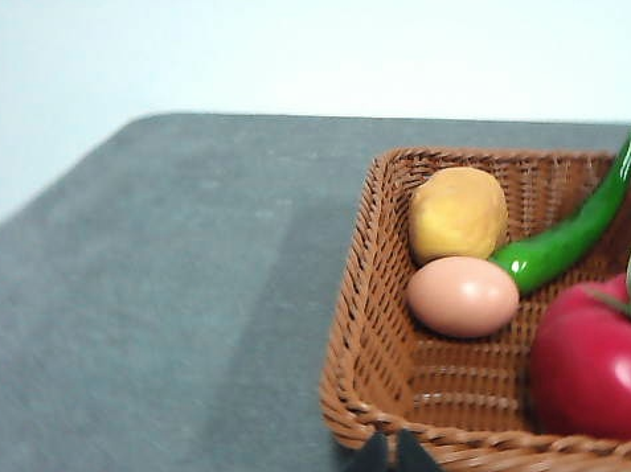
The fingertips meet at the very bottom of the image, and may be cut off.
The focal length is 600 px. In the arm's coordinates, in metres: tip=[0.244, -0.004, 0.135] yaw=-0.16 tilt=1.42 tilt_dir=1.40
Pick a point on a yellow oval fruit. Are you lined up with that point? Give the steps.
Yellow oval fruit: at (457, 214)
Where the gripper would land, going straight down: below the picture
Gap right in the picture ≈ 0.039 m
Gap up in the picture ≈ 0.236 m
Picture right, in the arm's axes = (cos(yaw), sin(yaw)) = (cos(-0.16), sin(-0.16)) = (0.987, -0.159)
Picture up, in the arm's axes = (-sin(yaw), cos(yaw)) = (0.159, 0.987)
Move = gap right × picture right + gap up × picture up = 0.039 × (0.987, -0.159) + 0.236 × (0.159, 0.987) = (0.076, 0.227) m
New position = tip + move = (0.244, -0.004) + (0.076, 0.227) = (0.320, 0.223) m
Length of the move = √(0.076² + 0.227²) = 0.239 m
Lined up (within 0.02 m)? 0.239 ≥ 0.02, so no
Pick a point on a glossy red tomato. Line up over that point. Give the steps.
Glossy red tomato: at (630, 366)
Where the gripper would land, going straight down: below the picture
Gap right in the picture ≈ 0.089 m
Gap up in the picture ≈ 0.089 m
Picture right, in the arm's axes = (cos(yaw), sin(yaw)) = (cos(-0.16), sin(-0.16)) = (0.987, -0.159)
Picture up, in the arm's axes = (-sin(yaw), cos(yaw)) = (0.159, 0.987)
Move = gap right × picture right + gap up × picture up = 0.089 × (0.987, -0.159) + 0.089 × (0.159, 0.987) = (0.102, 0.074) m
New position = tip + move = (0.244, -0.004) + (0.102, 0.074) = (0.346, 0.070) m
Length of the move = √(0.102² + 0.074²) = 0.126 m
Lined up to begin with (within 0.02 m)? 0.126 ≥ 0.02, so no
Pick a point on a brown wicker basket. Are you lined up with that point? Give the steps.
Brown wicker basket: at (396, 372)
Where the gripper would land, going straight down: below the picture
Gap right in the picture ≈ 0.005 m
Gap up in the picture ≈ 0.142 m
Picture right, in the arm's axes = (cos(yaw), sin(yaw)) = (cos(-0.16), sin(-0.16)) = (0.987, -0.159)
Picture up, in the arm's axes = (-sin(yaw), cos(yaw)) = (0.159, 0.987)
Move = gap right × picture right + gap up × picture up = 0.005 × (0.987, -0.159) + 0.142 × (0.159, 0.987) = (0.028, 0.139) m
New position = tip + move = (0.244, -0.004) + (0.028, 0.139) = (0.272, 0.135) m
Length of the move = √(0.028² + 0.139²) = 0.142 m
Lined up (within 0.02 m)? 0.142 ≥ 0.02, so no
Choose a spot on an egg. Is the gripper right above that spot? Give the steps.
Egg: at (462, 296)
Where the gripper would land, going straight down: below the picture
Gap right in the picture ≈ 0.039 m
Gap up in the picture ≈ 0.179 m
Picture right, in the arm's axes = (cos(yaw), sin(yaw)) = (cos(-0.16), sin(-0.16)) = (0.987, -0.159)
Picture up, in the arm's axes = (-sin(yaw), cos(yaw)) = (0.159, 0.987)
Move = gap right × picture right + gap up × picture up = 0.039 × (0.987, -0.159) + 0.179 × (0.159, 0.987) = (0.067, 0.170) m
New position = tip + move = (0.244, -0.004) + (0.067, 0.170) = (0.311, 0.166) m
Length of the move = √(0.067² + 0.170²) = 0.183 m
Lined up (within 0.02 m)? 0.183 ≥ 0.02, so no
